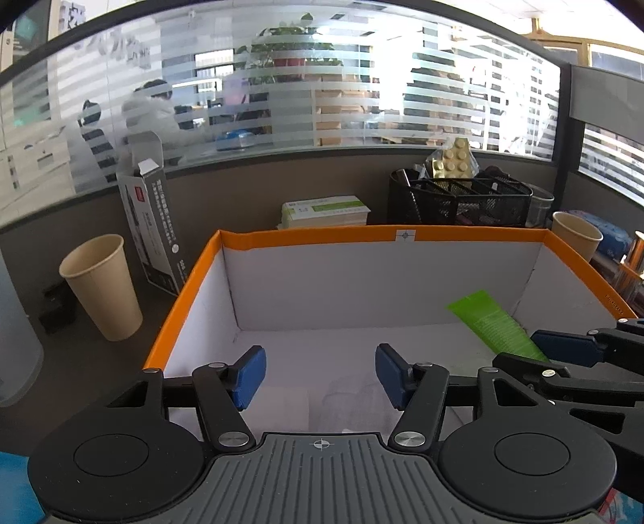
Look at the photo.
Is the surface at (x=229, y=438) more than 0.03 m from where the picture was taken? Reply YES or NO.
YES
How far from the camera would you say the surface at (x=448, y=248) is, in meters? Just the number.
0.221
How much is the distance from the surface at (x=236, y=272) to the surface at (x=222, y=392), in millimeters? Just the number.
160
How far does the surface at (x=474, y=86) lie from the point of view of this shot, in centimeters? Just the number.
32.6
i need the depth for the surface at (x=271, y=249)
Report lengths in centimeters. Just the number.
21.9
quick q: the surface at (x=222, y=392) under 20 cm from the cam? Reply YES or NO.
YES
